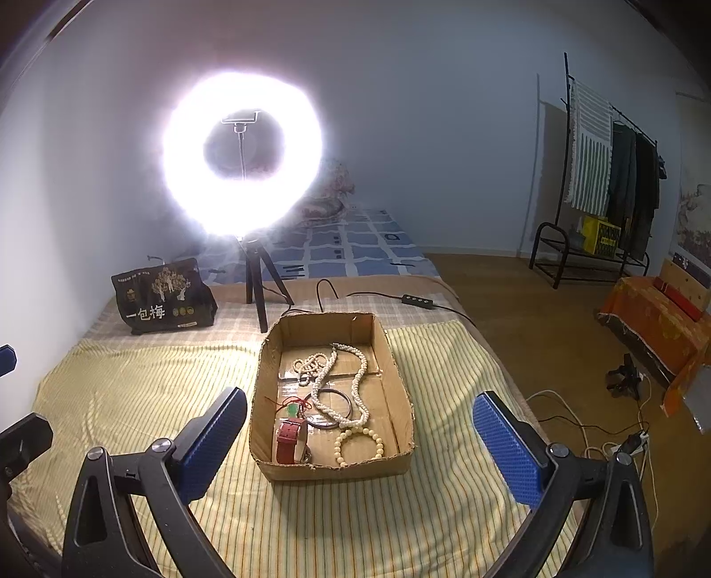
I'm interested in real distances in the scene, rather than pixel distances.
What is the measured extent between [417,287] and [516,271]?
140.3cm

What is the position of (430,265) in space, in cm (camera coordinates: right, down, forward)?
(23.4, -14.0, 84.9)

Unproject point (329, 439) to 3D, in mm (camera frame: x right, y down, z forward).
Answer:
(-34, 162, 312)

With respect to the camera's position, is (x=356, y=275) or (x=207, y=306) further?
(x=356, y=275)

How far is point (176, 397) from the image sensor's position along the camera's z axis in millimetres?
353

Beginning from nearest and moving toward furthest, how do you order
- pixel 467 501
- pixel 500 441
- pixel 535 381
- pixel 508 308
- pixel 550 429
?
pixel 500 441 → pixel 467 501 → pixel 550 429 → pixel 535 381 → pixel 508 308

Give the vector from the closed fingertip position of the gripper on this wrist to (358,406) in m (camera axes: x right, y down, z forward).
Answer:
(0.000, 0.097, 0.230)

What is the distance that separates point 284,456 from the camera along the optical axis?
24.5 centimetres

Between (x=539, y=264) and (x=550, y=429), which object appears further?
(x=539, y=264)

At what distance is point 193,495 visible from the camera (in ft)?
0.198

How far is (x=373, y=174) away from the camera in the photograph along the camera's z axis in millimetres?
1606

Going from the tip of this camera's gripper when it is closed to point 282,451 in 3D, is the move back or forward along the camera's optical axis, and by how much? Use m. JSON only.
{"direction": "forward", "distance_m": 0.117}

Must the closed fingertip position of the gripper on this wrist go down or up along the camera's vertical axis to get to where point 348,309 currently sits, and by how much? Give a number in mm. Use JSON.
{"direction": "up", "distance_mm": 35}

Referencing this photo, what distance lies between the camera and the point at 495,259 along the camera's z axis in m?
1.881

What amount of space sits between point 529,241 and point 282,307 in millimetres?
2123

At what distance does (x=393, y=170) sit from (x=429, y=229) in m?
0.492

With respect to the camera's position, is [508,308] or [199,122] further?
[508,308]

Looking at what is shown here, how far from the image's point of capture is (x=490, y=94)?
1.284 metres

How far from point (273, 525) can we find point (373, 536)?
0.106m

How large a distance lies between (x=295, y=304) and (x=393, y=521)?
0.485 meters

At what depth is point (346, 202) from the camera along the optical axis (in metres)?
1.225

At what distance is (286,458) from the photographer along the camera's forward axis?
244 mm

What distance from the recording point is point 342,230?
3.877ft

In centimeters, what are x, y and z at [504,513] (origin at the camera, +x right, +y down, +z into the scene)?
(16.3, 22.7, 20.7)

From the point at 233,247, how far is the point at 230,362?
2.390 feet

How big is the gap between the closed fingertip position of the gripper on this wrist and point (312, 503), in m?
0.214

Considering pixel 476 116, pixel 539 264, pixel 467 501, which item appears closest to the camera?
pixel 467 501
